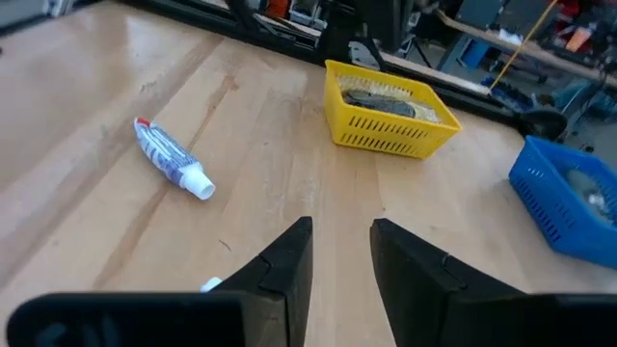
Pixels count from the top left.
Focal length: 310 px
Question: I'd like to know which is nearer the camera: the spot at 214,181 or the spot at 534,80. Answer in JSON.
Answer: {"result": "spot at 214,181"}

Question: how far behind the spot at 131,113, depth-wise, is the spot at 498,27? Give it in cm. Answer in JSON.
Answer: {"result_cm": 149.7}

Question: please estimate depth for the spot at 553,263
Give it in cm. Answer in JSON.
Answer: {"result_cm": 31.6}

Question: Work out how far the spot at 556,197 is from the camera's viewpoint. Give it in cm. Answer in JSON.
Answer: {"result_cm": 33.3}

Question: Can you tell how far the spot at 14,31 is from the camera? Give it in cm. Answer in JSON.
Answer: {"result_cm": 34.3}

